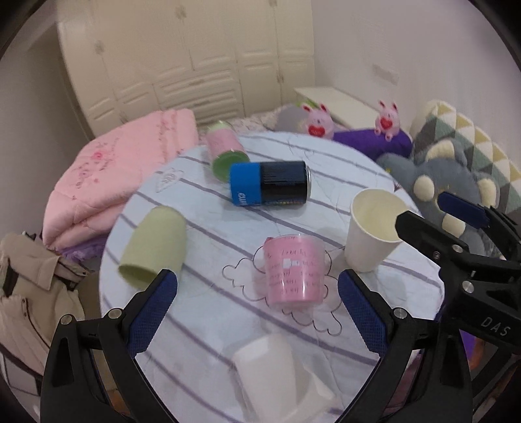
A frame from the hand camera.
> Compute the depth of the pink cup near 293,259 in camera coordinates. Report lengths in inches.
I'd estimate 7.2in.
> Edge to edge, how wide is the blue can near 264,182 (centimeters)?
Looks like 6.0cm.
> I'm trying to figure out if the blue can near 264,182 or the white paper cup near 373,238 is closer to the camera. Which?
the white paper cup
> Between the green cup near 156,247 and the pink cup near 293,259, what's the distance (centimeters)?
Straight line: 14.7cm.
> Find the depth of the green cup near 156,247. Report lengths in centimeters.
20.1cm from the camera.
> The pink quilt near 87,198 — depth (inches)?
Somewhere near 24.6in.
